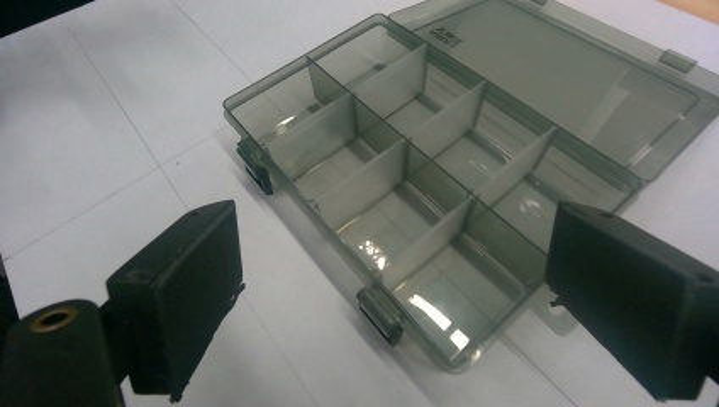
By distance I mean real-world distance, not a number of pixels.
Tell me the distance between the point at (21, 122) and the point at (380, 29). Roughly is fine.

Taking depth into account, the point at (21, 122) and the point at (380, 29) are 290 mm apart.

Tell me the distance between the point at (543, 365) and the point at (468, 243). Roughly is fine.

Taking depth into account, the point at (543, 365) and the point at (468, 243) are 69 mm apart.

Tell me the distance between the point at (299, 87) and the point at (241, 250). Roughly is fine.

Taking depth into account, the point at (299, 87) and the point at (241, 250) are 115 mm apart.

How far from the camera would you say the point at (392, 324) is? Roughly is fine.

The point at (392, 324) sits 161 mm from the camera.

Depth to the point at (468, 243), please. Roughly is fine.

The point at (468, 243) lies at roughly 207 mm from the camera.

